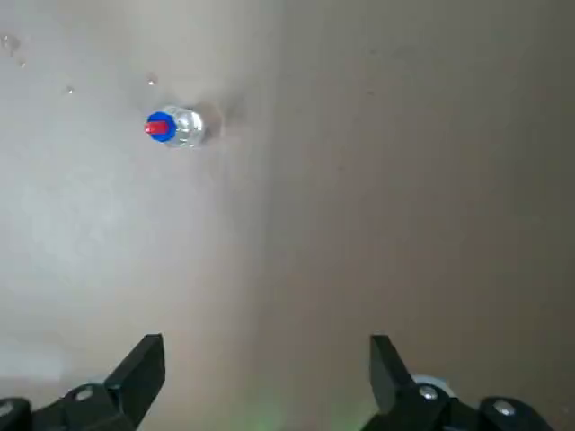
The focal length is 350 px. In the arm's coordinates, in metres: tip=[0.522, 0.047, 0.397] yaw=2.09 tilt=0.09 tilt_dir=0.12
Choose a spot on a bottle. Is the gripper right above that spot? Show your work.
Bottle: at (176, 126)
Going straight down, the gripper lands at: (292, 202)
Gap right in the picture ≈ -0.138 m
Gap up in the picture ≈ 0.113 m
Picture right, in the arm's axes = (cos(yaw), sin(yaw)) = (cos(2.09), sin(2.09)) = (-0.496, 0.868)
Picture up, in the arm's axes = (-sin(yaw), cos(yaw)) = (-0.868, -0.496)
Move = gap right × picture right + gap up × picture up = -0.138 × (-0.496, 0.868) + 0.113 × (-0.868, -0.496) = (-0.030, -0.176) m
Goal = tip + move = (0.522, 0.047) + (-0.030, -0.176) = (0.492, -0.129) m
Distance to move = √((-0.030)² + (-0.176)²) = 0.179 m
Lined up (within 0.02 m)? 0.179 ≥ 0.02, so no
